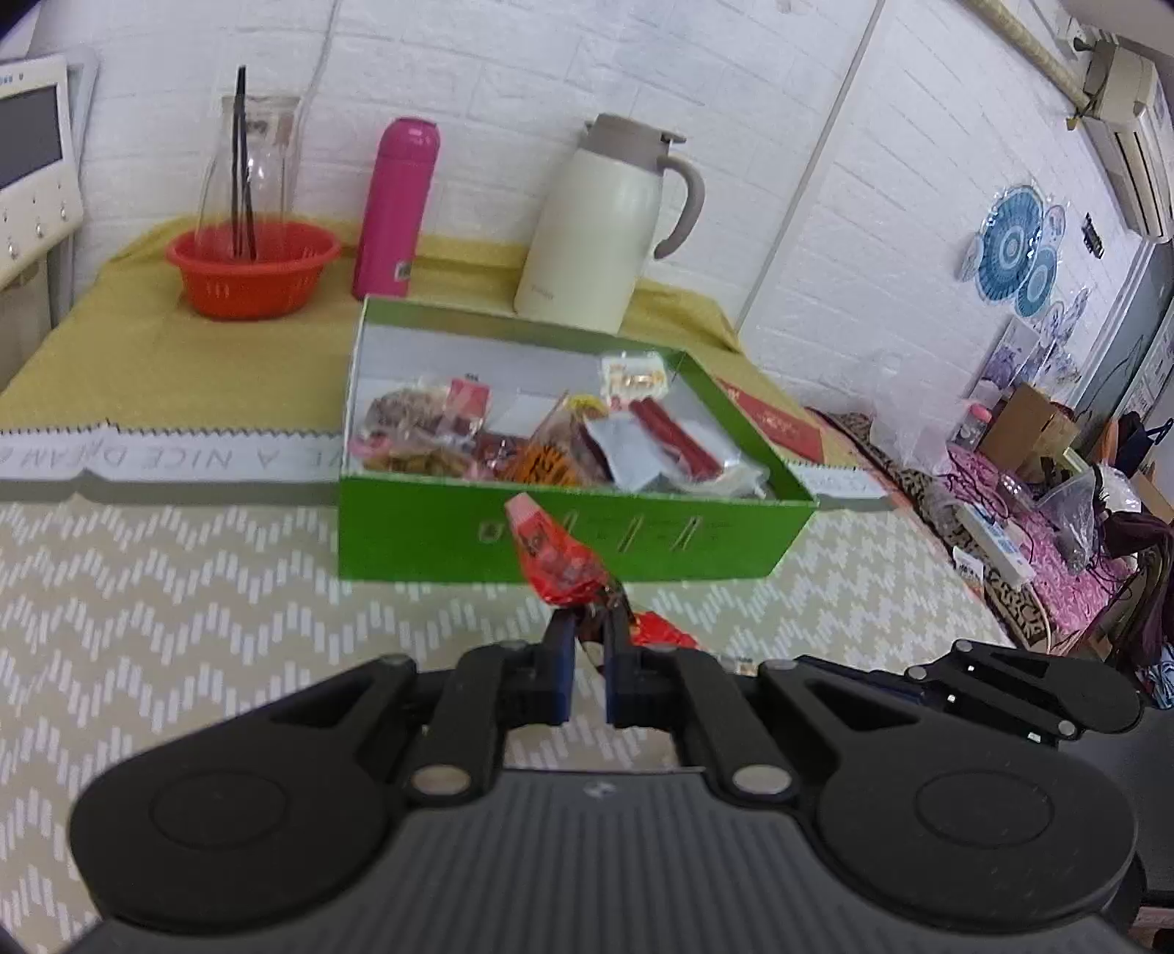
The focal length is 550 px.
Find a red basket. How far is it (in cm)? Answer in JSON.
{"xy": [221, 289], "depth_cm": 36.2}
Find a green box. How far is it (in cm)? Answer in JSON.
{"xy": [401, 525], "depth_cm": 23.4}
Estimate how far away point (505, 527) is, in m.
0.255
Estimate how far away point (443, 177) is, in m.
0.530
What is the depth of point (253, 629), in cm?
20.5
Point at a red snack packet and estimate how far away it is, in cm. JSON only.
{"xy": [564, 571], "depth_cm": 15.0}
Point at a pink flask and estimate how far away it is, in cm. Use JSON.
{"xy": [409, 147], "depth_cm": 42.7}
